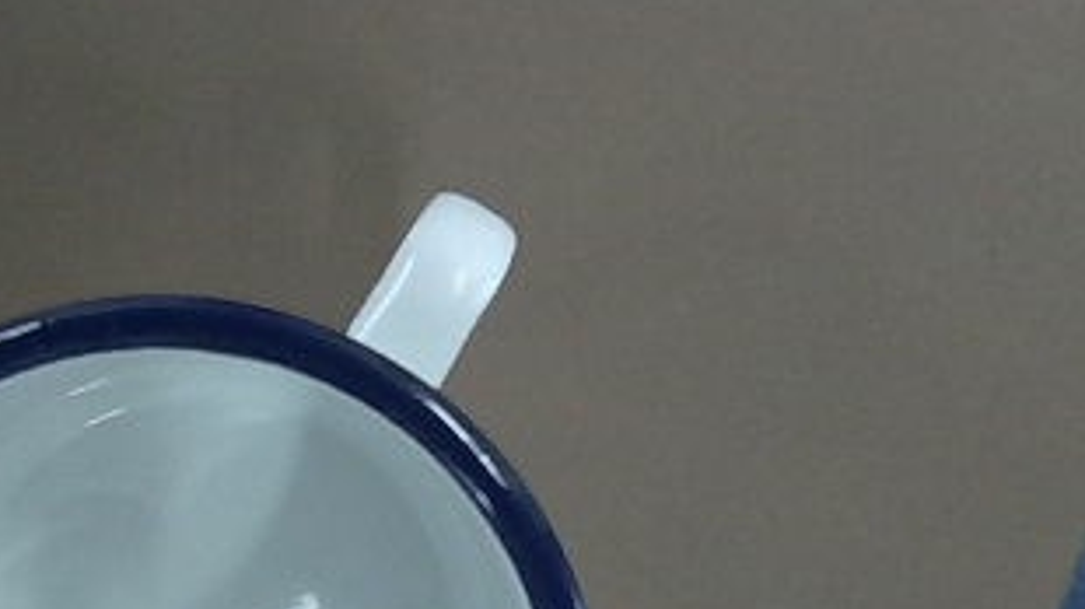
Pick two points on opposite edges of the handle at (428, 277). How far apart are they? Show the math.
True size ≈ 1.5 cm
Edges: (394, 257), (484, 311)
Size in pixels = √((484 − 394)² + (311 − 257)²) = 105 px
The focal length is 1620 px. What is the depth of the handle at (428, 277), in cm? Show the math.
Distance from the camera = focal length × true size ÷ size in pixels = 1620 × 1.5 ÷ 105 = 23.1 cm
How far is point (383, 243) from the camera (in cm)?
29.6
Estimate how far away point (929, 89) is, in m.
0.298
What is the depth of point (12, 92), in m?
0.293
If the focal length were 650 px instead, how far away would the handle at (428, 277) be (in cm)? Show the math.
Distance from the camera = focal length × true size ÷ size in pixels = 650 × 1.5 ÷ 105 = 9.3 cm
